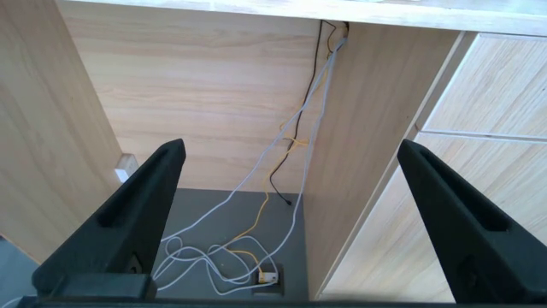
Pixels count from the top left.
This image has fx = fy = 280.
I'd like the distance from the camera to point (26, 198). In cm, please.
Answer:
69.2 cm
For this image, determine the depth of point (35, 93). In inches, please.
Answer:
27.3 in
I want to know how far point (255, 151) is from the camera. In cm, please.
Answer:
108.7 cm
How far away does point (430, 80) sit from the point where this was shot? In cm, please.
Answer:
34.3 cm
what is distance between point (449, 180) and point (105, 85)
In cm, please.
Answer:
102.2 cm
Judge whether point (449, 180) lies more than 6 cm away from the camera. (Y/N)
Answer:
Y
